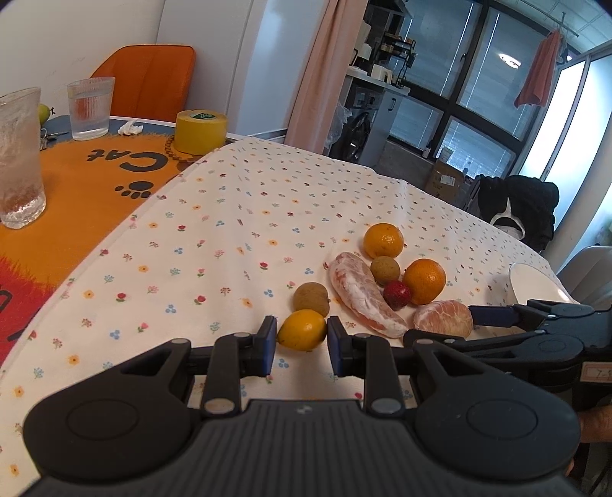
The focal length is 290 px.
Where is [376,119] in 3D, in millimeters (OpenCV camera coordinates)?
(571, -1054, 1984)

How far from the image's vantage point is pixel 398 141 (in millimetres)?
2589

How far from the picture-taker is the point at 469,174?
93.81 inches

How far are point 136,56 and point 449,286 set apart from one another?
115.2 cm

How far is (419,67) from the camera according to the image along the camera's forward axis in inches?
84.70

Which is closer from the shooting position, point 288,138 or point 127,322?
point 127,322

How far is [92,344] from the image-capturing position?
0.428 feet

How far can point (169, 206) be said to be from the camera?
9.52 inches

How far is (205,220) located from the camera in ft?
0.774

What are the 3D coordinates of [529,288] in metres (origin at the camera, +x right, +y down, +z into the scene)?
(0.307, 0.045, 0.294)

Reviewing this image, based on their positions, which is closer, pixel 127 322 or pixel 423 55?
pixel 127 322

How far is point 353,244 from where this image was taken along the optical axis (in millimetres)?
284

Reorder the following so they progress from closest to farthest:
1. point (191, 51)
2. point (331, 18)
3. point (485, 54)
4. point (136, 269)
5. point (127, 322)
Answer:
1. point (127, 322)
2. point (136, 269)
3. point (191, 51)
4. point (331, 18)
5. point (485, 54)

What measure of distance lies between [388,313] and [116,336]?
0.187m

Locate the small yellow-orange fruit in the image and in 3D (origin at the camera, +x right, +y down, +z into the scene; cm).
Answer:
(302, 330), at (0.0, 3.9, 14.6)

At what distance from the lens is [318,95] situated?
1.035 metres

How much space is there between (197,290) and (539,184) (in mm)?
1442

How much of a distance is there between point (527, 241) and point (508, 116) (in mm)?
1808
